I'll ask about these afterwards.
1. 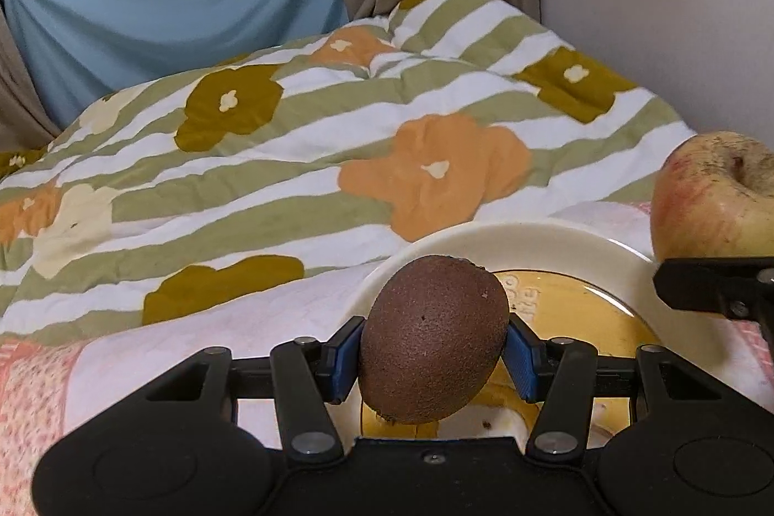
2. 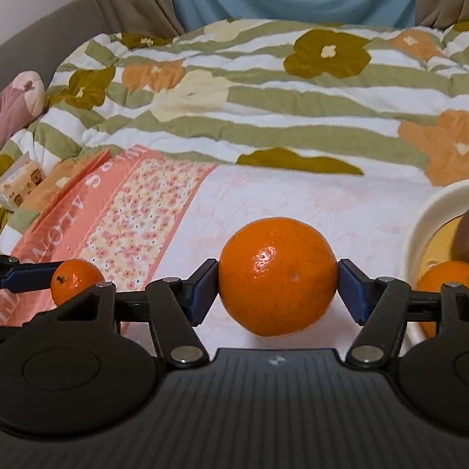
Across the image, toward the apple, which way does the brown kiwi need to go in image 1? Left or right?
right

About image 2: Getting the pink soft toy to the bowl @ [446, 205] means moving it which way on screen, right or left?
right

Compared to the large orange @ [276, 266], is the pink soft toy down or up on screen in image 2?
up

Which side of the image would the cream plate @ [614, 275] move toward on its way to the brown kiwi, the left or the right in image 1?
left

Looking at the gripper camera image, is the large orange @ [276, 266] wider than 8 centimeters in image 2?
no

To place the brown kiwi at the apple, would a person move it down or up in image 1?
up

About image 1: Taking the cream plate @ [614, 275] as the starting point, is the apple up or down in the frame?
up

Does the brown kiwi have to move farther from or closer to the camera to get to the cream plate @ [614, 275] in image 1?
farther

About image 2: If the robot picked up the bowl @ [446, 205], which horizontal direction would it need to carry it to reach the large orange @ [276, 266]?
left

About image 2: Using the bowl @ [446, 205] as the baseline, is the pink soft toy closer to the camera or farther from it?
farther

